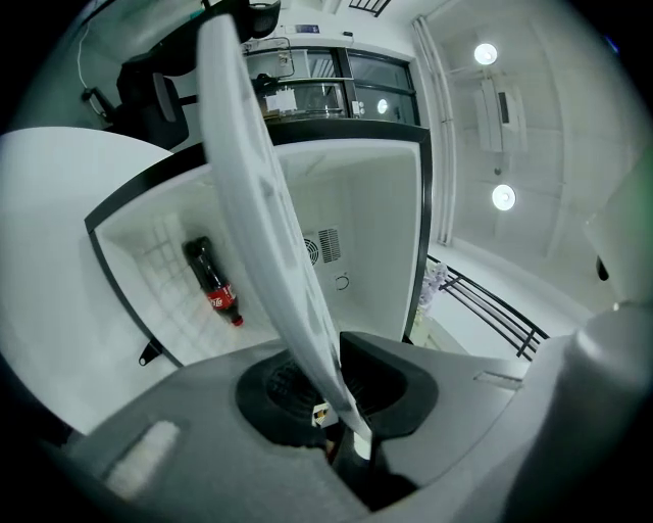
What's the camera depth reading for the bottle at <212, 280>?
about 29.2 cm
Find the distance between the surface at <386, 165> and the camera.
about 18.8 cm
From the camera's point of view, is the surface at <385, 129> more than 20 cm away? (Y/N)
N
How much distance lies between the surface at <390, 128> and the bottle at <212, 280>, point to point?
about 40.7 cm
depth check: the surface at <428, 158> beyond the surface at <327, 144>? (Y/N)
Y
